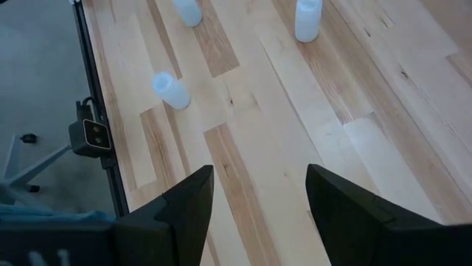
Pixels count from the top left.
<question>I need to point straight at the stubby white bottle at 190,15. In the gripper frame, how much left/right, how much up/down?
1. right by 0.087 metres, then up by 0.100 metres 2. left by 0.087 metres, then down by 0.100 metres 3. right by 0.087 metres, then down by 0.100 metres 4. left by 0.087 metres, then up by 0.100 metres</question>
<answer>4</answer>
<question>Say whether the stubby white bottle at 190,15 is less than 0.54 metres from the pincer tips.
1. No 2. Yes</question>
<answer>2</answer>
